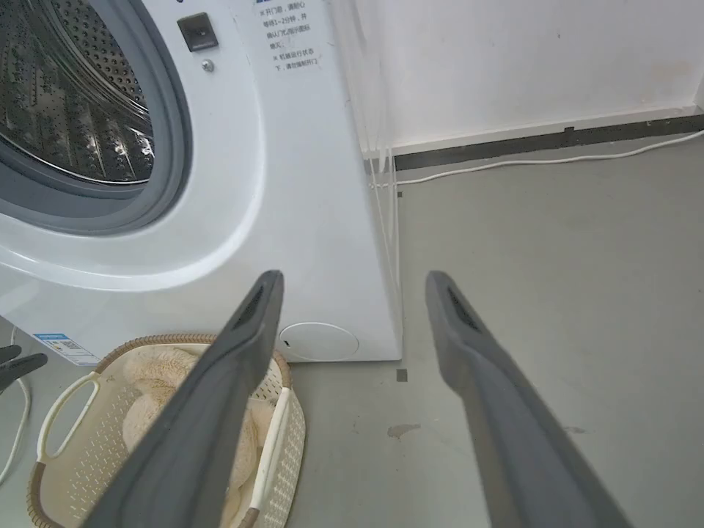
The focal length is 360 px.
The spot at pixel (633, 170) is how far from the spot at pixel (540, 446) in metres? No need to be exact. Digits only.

0.90

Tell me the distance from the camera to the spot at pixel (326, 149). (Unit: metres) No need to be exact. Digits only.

0.28

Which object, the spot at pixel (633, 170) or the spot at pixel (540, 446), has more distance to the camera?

spot at pixel (633, 170)

